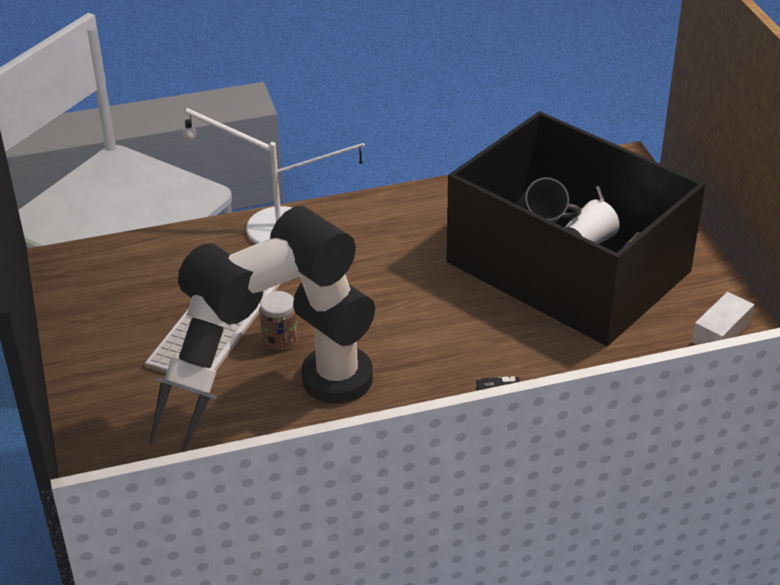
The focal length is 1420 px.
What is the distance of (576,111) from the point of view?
4700 mm

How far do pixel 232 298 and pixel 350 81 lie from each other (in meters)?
2.592

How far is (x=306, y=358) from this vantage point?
2.655m

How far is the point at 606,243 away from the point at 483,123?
69.25 inches

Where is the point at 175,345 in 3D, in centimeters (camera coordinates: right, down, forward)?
(-41.0, 10.1, 271.3)

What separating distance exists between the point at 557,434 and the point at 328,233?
52.6 cm

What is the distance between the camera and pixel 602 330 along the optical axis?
2.706 meters

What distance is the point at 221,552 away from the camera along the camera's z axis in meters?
2.395

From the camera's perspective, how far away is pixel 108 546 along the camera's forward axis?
7.577 feet

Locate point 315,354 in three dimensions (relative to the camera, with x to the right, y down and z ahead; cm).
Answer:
(-13.7, 11.4, 260.9)

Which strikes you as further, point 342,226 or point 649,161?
point 342,226

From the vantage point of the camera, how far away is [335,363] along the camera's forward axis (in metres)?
2.580

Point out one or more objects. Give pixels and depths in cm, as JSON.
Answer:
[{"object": "cup", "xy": [596, 222], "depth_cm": 281.3}, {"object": "box", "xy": [724, 320], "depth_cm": 270.0}]

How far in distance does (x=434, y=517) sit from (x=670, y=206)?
816mm

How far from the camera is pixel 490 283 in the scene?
9.397 feet

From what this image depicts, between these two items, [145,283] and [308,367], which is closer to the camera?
[308,367]

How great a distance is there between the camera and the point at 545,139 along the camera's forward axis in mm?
2969

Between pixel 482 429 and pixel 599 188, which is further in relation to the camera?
pixel 599 188
